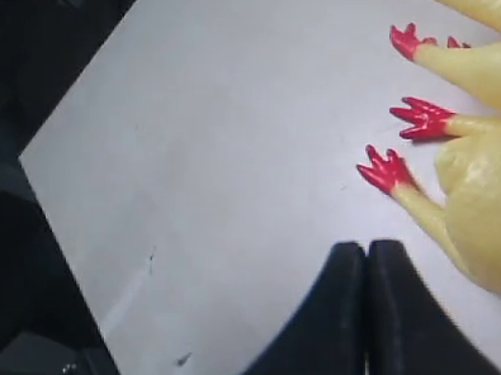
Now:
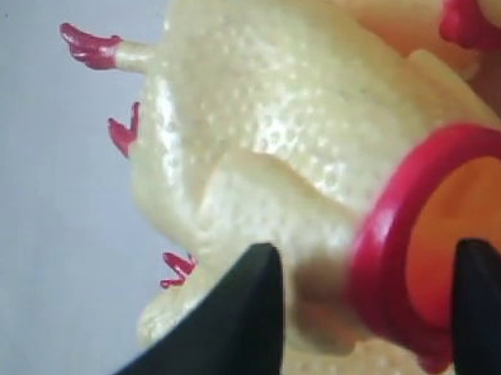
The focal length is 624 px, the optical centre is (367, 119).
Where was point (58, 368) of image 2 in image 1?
[195, 212]
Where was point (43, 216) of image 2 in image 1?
[215, 94]
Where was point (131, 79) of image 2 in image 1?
[357, 14]
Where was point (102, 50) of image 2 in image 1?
out of view
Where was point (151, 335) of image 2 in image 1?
[459, 156]
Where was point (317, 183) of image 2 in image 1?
out of view
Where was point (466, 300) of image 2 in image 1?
on the gripper
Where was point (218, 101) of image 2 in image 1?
out of view
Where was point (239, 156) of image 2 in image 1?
out of view
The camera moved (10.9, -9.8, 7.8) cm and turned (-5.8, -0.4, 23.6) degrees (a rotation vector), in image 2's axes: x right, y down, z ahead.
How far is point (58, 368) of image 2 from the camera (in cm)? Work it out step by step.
In image 1: (195, 212)
Lens distortion: small
Corrected for the turn = (195, 212) rotated by (5.8, 0.4, -23.6) degrees = (240, 209)
Parallax in x = 240 − 58 = 182 px
Pixels from centre = 240 − 367 = -127 px
Depth = (focal length × move right − pixels from centre × move ahead) / parallax = (624 × 10.9 − (-127) × 7.8) / 182 = (6801.6 − (-990.6)) / 182 = 7792.2 / 182 = 42.8 cm
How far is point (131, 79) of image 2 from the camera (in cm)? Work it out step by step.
In image 1: (357, 14)
Lens distortion: small
Corrected for the turn = (357, 14) rotated by (5.8, 0.4, -23.6) degrees = (306, -38)
Parallax in x = 306 − 131 = 175 px
Pixels from centre = 306 − 367 = -61 px
Depth = (focal length × move right − pixels from centre × move ahead) / parallax = (624 × 10.9 − (-61) × 7.8) / 175 = (6801.6 − (-475.8)) / 175 = 7277.4 / 175 = 41.6 cm
